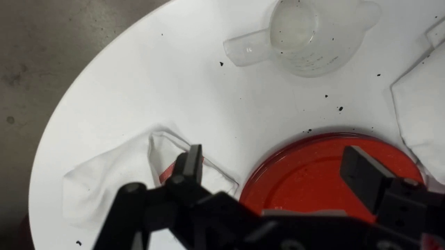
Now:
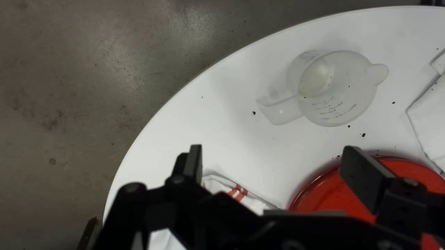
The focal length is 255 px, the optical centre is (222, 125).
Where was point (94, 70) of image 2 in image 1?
[68, 25]
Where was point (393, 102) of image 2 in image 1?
[378, 75]
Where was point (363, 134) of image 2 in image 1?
[340, 108]
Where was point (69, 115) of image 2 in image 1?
[34, 72]
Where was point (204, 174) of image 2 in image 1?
[156, 131]
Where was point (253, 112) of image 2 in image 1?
[221, 63]
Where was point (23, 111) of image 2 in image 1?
out of view
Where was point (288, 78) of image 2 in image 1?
[265, 27]
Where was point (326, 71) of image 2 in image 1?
[309, 24]
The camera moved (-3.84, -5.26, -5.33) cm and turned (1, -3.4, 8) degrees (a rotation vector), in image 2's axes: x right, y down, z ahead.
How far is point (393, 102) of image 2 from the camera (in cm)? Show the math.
Same point in image 1: (378, 75)
Lens distortion: small
With the camera's turn undone = (378, 75) rotated by (-1, 3.4, -8) degrees = (390, 55)
Disparity in y = 55 - 102 = -47 px
Pixels from centre = 55 - 125 = -70 px
Depth = (focal length · move down - pixels from centre · move ahead) / disparity = (255 · (-5.26) - (-70) · (-5.33)) / (-47) = (-1341.3 - 373.1) / (-47) = -1714.4 / (-47) = 36.5 cm
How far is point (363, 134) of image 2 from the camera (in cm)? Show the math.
Same point in image 1: (340, 108)
Lens distortion: small
With the camera's turn undone = (340, 108) rotated by (-1, 3.4, -8) degrees = (355, 94)
Disparity in y = 94 - 134 = -40 px
Pixels from centre = 94 - 125 = -31 px
Depth = (focal length · move down - pixels from centre · move ahead) / disparity = (255 · (-5.26) - (-31) · (-5.33)) / (-40) = (-1341.3 - 165.23) / (-40) = -1506.53 / (-40) = 37.7 cm
